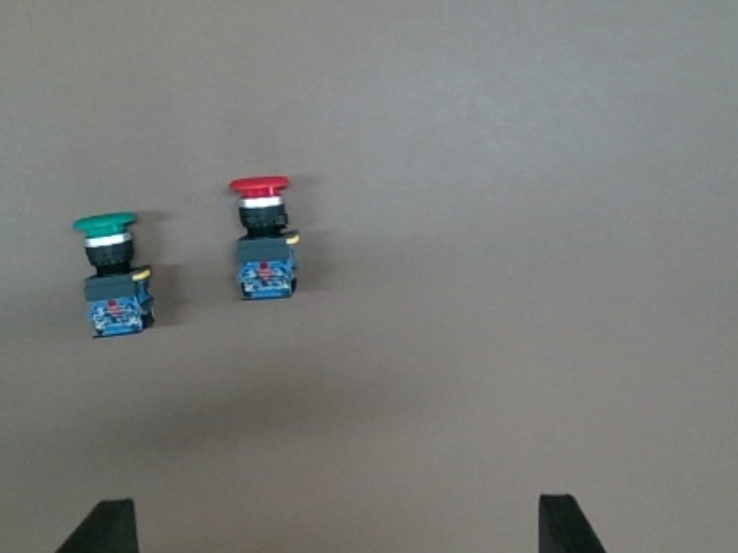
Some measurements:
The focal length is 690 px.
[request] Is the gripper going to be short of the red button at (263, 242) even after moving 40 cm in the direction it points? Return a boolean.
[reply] False
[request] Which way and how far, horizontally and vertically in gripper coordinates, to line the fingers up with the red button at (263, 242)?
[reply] Left: 62 mm and up: 40 mm
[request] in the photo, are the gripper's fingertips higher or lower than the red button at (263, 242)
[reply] Lower
